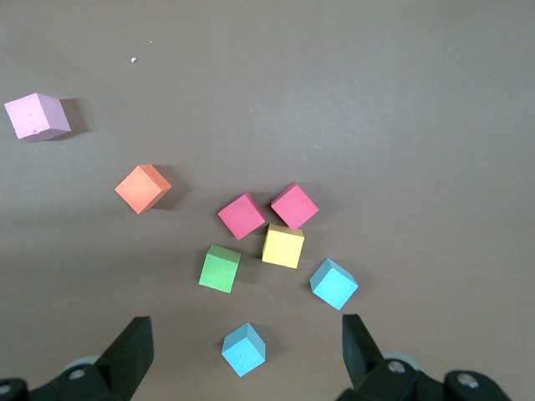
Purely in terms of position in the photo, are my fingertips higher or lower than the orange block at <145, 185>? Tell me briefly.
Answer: In the photo, the fingertips appear lower than the orange block at <145, 185>.
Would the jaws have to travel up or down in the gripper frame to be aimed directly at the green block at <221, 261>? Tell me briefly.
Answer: Shift down.
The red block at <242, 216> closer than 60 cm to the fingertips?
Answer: yes
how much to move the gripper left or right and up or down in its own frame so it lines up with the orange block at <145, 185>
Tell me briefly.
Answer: Move 19.7 cm left and 4.2 cm up.
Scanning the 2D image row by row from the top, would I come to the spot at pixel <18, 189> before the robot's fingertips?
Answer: Yes.
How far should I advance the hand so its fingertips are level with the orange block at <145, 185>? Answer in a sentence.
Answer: Measured along the approach axis, the fingertips are short of the orange block at <145, 185> by 39.8 cm.
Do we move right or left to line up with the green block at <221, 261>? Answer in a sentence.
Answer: In this image, the green block at <221, 261> sits on the gripper's left.
